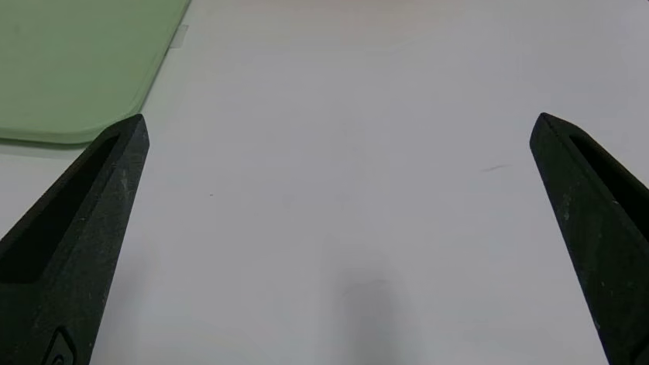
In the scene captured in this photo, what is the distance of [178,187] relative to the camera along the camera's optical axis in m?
0.243

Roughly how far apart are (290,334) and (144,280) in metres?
0.064

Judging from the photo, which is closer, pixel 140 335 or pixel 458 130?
pixel 140 335

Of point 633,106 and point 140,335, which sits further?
point 633,106

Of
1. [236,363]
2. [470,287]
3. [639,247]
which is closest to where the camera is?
[639,247]

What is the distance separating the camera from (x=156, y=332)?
0.629 feet

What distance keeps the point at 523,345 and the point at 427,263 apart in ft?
0.161

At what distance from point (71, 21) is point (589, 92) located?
0.357 metres

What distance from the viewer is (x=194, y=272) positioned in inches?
8.35

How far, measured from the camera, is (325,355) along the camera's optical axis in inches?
7.64

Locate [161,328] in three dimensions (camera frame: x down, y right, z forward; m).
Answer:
(0.056, -0.063, 0.193)

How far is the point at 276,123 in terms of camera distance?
284mm

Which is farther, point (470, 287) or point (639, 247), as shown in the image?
point (470, 287)

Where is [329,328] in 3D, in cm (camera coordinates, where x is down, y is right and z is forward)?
(5.7, 0.2, 20.2)

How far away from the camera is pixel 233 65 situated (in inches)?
12.58

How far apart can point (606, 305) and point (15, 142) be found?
0.266 meters

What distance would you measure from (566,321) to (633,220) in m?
0.141

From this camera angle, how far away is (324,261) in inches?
8.81

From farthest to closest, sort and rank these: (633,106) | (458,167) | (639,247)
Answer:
(633,106) → (458,167) → (639,247)

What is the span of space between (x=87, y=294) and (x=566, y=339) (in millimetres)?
193

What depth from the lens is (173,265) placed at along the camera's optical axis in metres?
0.212

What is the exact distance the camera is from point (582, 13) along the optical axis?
427 millimetres

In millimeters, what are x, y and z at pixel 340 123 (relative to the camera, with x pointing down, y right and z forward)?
(-34, 9, 290)
